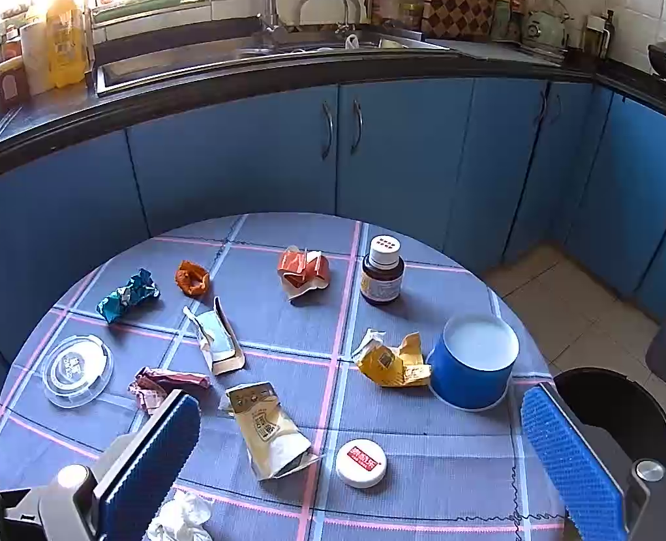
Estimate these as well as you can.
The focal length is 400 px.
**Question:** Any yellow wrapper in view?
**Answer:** Yes

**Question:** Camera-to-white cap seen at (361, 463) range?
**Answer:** Approx. 282 mm

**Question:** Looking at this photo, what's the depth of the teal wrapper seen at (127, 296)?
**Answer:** Approx. 402 mm

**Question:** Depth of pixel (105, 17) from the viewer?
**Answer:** Approx. 643 mm

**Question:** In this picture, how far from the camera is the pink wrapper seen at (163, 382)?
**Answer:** Approx. 337 mm

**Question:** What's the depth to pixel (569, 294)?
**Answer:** Approx. 1330 mm

